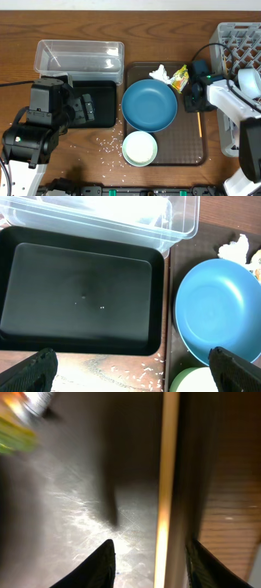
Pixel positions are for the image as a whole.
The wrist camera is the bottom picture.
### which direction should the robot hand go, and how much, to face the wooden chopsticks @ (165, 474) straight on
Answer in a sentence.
Move 0.4in right and 1.6in up to align with the wooden chopsticks @ (165, 474).

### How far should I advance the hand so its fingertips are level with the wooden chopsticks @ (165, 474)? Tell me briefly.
0.5in forward.

